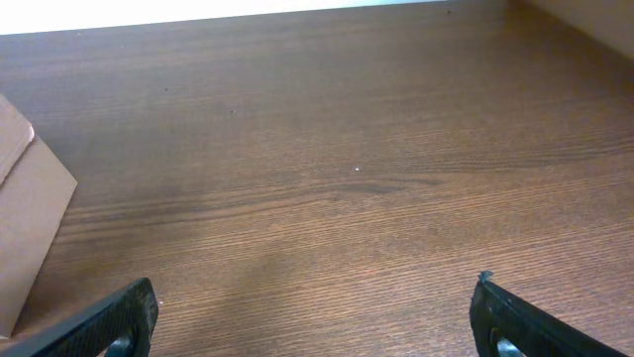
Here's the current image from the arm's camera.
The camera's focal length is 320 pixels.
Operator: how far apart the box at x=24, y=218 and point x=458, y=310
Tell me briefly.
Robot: Close to 31.1cm.
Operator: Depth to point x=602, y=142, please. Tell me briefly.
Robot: 33.5cm or so.
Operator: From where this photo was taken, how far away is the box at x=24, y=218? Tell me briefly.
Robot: I'd estimate 22.7cm.
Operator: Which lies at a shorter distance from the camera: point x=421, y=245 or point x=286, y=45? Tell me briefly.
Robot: Closer: point x=421, y=245
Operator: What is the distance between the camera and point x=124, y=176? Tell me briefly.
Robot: About 29.9cm.
